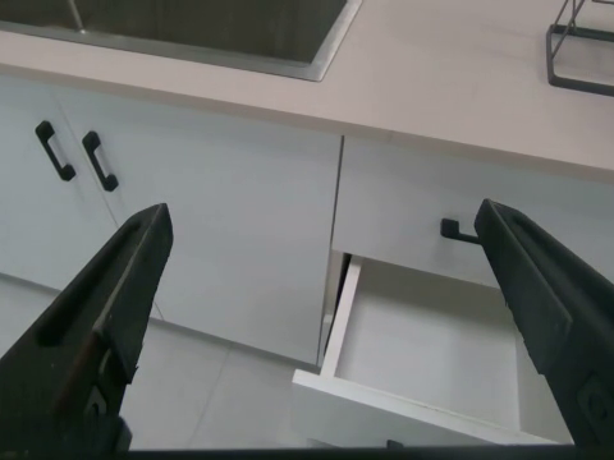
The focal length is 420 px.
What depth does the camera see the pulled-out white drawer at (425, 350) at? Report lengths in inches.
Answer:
~26.8 inches
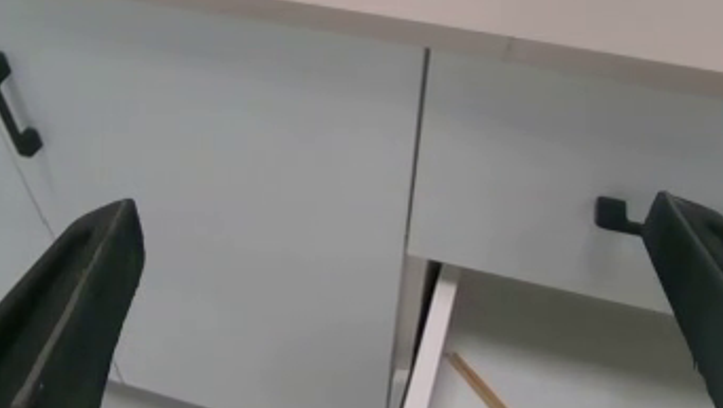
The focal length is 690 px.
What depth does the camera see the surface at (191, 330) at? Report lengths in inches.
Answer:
~29.4 inches
